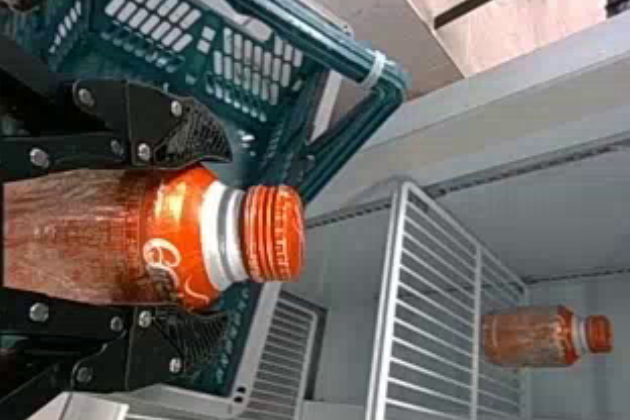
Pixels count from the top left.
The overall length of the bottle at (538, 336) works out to 12.6 cm.
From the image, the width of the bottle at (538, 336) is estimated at 6.1 cm.
